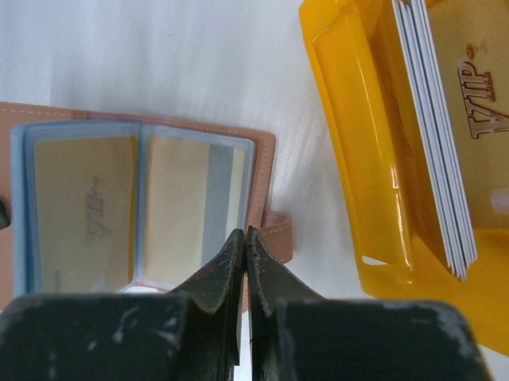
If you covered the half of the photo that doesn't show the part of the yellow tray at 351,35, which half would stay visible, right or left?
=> right
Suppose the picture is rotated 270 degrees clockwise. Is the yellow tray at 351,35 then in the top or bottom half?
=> top
